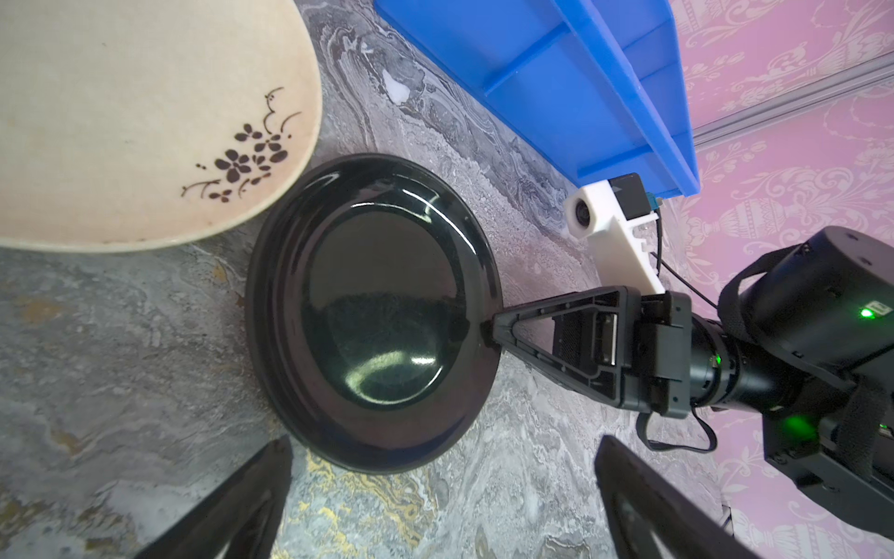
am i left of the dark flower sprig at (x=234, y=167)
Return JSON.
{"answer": false}
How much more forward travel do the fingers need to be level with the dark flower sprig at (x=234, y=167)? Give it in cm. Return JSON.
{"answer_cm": 7.3}
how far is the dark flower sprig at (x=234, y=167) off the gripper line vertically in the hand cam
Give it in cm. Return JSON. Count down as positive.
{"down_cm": -6.6}
